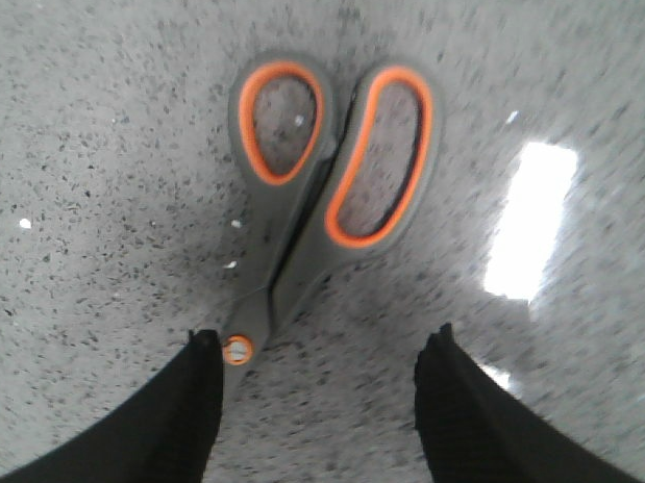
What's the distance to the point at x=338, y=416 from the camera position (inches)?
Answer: about 7.6in
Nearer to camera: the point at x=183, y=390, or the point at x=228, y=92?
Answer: the point at x=183, y=390
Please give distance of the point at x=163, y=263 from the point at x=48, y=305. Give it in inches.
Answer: about 2.0in
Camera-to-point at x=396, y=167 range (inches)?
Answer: about 7.2in
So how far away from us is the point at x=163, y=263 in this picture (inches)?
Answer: about 7.8in
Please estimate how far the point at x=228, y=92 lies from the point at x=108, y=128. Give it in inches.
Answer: about 2.0in
